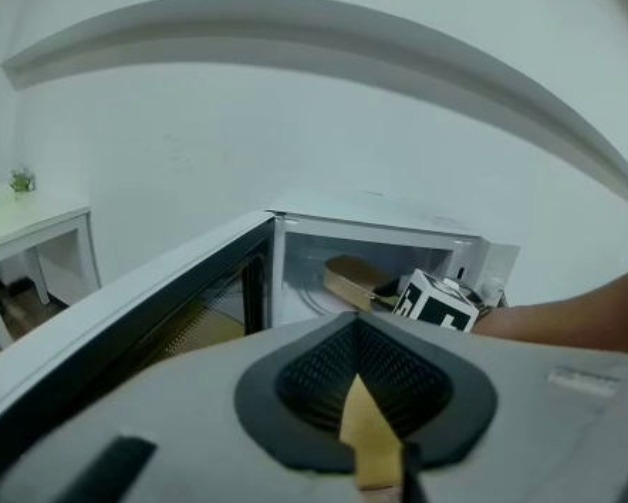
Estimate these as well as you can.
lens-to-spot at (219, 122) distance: 58.3 cm
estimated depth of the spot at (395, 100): 52.3 cm
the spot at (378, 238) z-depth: 31.0 cm
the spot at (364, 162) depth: 61.1 cm
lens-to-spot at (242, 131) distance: 59.2 cm
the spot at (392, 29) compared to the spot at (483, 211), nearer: the spot at (392, 29)
